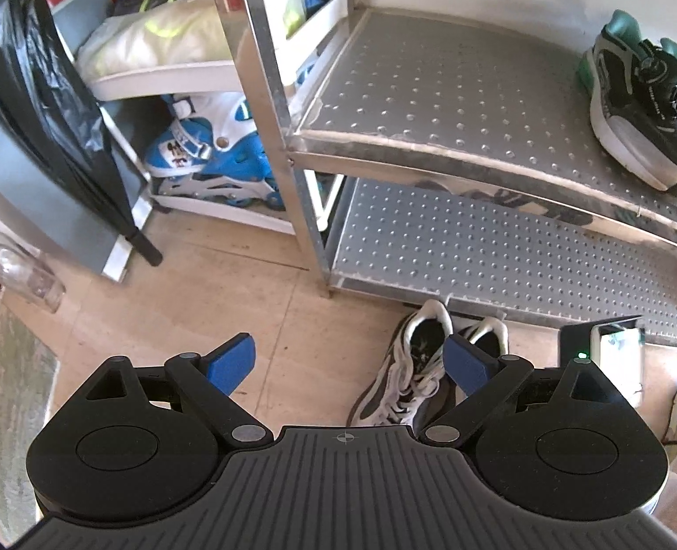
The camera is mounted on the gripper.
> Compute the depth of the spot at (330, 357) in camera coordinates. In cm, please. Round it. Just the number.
47
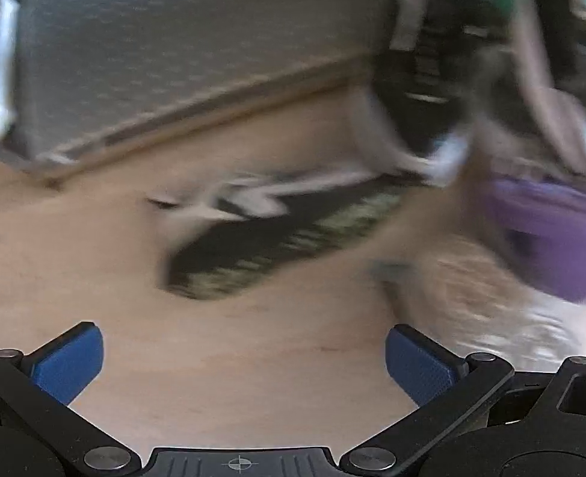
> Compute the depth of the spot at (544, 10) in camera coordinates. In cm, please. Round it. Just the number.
31
